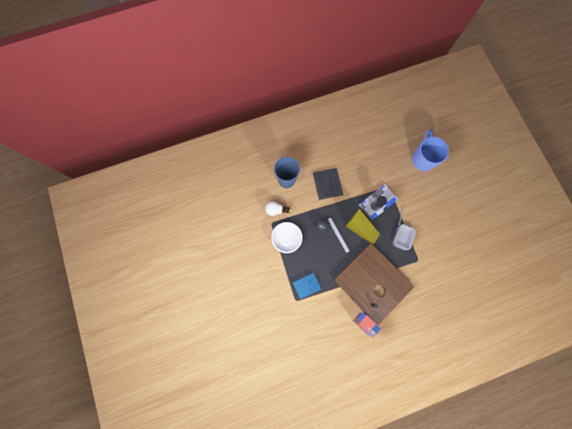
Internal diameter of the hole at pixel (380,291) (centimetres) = 3.6
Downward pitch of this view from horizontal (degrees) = 78
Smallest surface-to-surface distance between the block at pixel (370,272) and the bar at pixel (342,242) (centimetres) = 2.8
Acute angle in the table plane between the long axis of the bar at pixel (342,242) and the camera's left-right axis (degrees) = 62
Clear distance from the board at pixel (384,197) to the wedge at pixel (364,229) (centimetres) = 2.4
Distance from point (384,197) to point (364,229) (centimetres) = 10.9
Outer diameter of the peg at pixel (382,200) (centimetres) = 3.1
